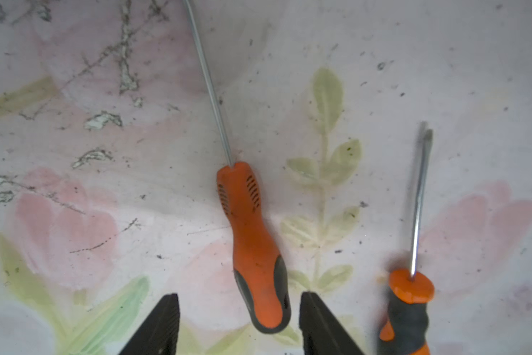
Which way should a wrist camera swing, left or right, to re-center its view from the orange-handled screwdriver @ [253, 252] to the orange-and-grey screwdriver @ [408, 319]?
right
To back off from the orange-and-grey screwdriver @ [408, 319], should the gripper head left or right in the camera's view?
left
